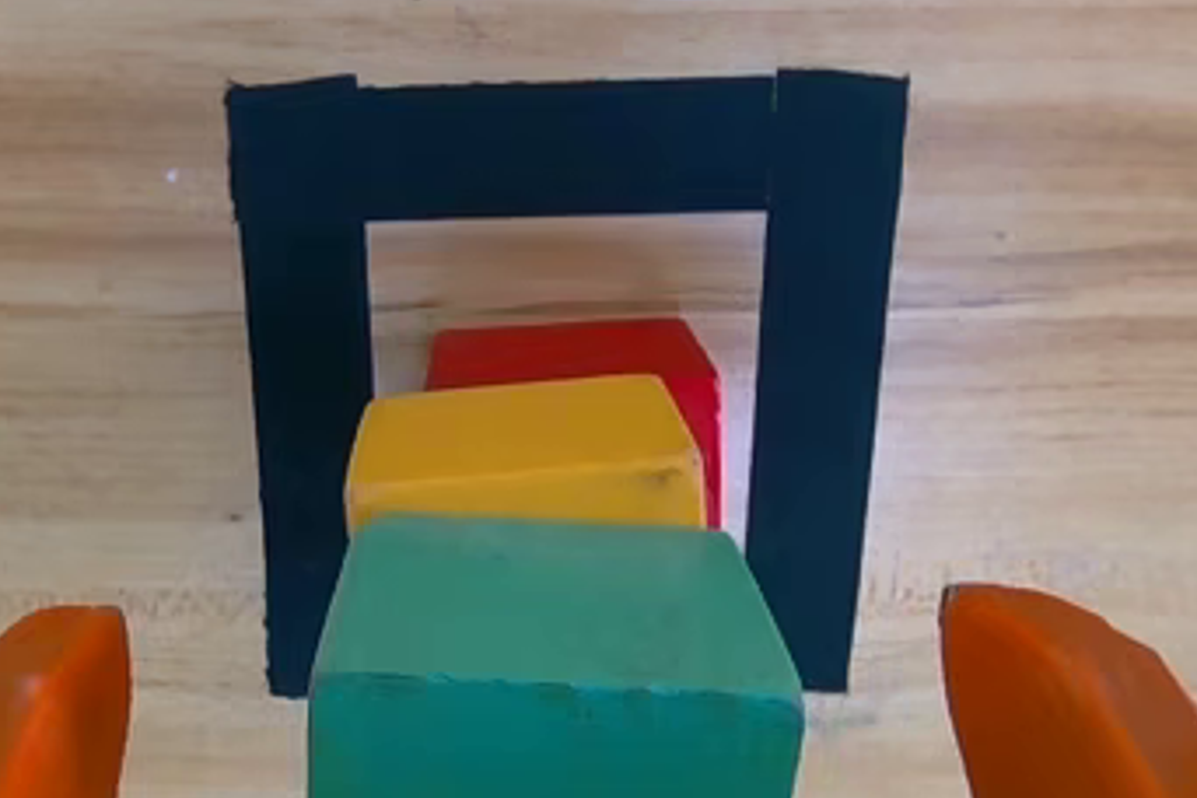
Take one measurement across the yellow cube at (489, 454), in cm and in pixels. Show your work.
Real size ≈ 4.0 cm
Edge pixels: (350, 457), (696, 450)
Apparent size = √((696 − 350)² + (457 − 450)²) = 346 px
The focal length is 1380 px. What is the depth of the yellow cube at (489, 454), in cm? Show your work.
Depth = focal length × real size ÷ apparent size = 1380 × 4.0 ÷ 346 = 16.0 cm
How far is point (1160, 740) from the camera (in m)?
0.106
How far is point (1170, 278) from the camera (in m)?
0.214
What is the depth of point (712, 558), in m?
0.132
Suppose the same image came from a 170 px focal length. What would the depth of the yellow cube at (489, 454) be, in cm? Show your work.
Depth = focal length × real size ÷ apparent size = 170 × 4.0 ÷ 346 = 2.0 cm
